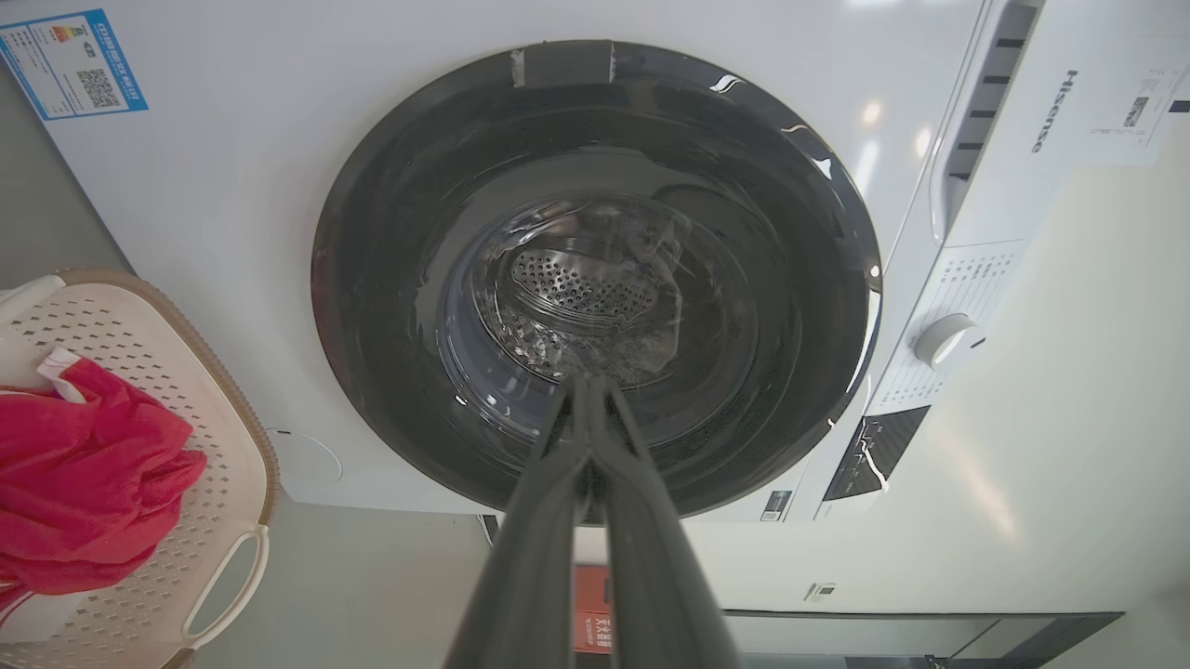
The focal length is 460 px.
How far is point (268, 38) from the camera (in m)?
0.298
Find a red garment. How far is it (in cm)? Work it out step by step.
Pixel: (97, 465)
Endpoints: (102, 368), (102, 586)
Span in pixels = 586 − 368 = 218 px
Physical span ≈ 17.8 cm
Depth = focal length × physical span / span in pixels = 460 × 17.8 / 218 = 37.6 cm
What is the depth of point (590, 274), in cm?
44.1
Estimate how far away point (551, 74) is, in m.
0.280
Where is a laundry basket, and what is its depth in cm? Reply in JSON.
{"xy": [97, 312], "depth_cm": 33.6}
